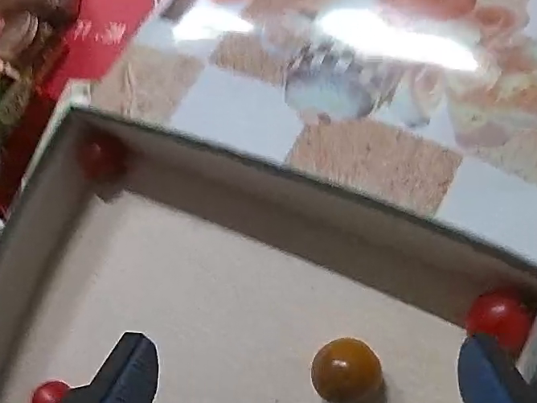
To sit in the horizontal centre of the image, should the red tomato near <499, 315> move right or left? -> left
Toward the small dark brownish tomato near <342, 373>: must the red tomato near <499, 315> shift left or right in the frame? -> left
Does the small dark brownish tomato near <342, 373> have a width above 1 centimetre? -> yes
